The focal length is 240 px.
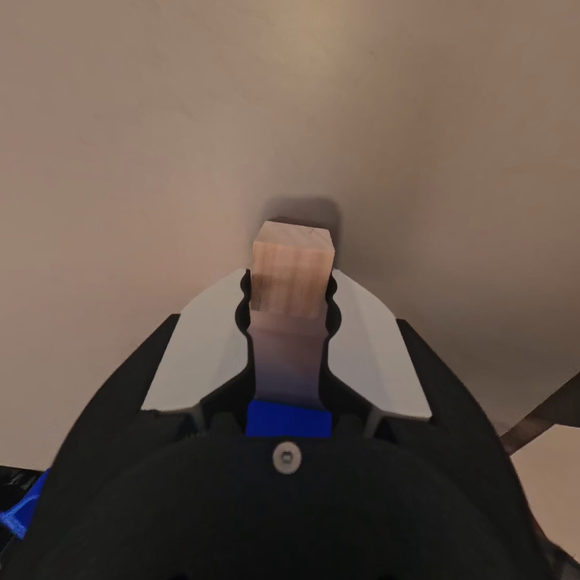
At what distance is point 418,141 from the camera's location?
0.402 feet

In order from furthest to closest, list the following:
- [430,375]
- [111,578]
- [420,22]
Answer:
[420,22] → [430,375] → [111,578]

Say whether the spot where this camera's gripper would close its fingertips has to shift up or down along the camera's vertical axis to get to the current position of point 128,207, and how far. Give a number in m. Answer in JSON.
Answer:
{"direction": "up", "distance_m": 0.039}

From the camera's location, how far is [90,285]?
177 mm

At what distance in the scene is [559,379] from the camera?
0.204 meters

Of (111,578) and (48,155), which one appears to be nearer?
(111,578)

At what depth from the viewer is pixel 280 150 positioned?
127 mm

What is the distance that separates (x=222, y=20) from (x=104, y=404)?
15.0 centimetres

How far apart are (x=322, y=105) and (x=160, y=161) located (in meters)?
0.089

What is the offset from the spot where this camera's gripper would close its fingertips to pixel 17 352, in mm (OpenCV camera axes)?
(-241, 65, 72)

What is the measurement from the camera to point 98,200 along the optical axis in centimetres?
14.5

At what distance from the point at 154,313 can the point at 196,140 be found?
0.415ft

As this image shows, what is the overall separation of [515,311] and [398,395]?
16.8 cm

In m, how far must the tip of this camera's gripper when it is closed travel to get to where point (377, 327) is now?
0.069

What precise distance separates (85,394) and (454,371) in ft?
1.141

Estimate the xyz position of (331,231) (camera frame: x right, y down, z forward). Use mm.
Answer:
(25, -36, 148)

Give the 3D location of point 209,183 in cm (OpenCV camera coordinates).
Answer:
(-4.5, -6.0, 13.7)

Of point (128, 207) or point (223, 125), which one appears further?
point (128, 207)

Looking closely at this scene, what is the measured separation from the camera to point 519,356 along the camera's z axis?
19.2cm

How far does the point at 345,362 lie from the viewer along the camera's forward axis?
74 millimetres

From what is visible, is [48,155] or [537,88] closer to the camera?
[537,88]

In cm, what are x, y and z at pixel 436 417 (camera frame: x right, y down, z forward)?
(3.7, 3.2, 6.1)

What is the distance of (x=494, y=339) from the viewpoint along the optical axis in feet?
0.607

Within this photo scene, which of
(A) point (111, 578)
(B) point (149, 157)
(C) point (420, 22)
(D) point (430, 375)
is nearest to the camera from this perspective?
(A) point (111, 578)

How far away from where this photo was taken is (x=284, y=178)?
0.440 feet

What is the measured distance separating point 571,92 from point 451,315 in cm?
12.7

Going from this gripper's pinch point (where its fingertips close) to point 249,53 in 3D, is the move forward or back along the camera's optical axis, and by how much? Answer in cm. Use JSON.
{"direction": "back", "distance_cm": 3.5}
